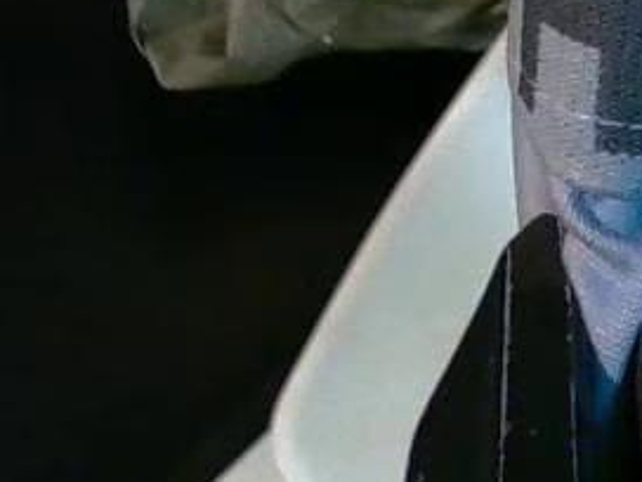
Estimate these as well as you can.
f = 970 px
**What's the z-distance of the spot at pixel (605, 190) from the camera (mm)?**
85 mm

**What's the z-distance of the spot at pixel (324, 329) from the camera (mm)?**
823 mm

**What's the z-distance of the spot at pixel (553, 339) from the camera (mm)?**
79 mm

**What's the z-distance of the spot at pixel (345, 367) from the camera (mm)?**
818 mm

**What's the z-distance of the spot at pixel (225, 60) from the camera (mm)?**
987 mm

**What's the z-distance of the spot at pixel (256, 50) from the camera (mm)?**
991 mm

